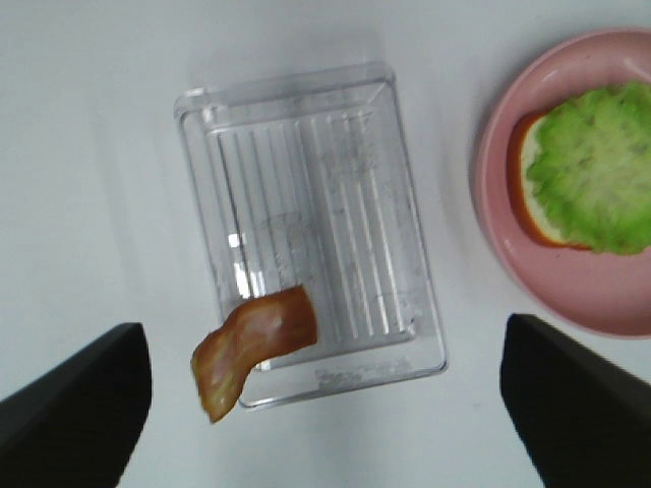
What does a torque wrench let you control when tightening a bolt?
How much turning force is applied.
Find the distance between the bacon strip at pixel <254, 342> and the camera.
336 millimeters
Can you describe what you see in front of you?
A clear, ridged plastic tray sits on a pale surface, with a wavy reddish-brown strip lying over its lower left edge. To the right, partly out of view, is a round pink dish holding bread topped with something like lettuce. Dark gripper fingers show at the two lower corners.
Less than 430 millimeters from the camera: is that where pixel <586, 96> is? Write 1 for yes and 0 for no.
1
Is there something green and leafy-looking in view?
Yes, there is.
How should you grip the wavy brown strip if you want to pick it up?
Gently, across its narrow width.
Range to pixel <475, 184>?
346 millimeters
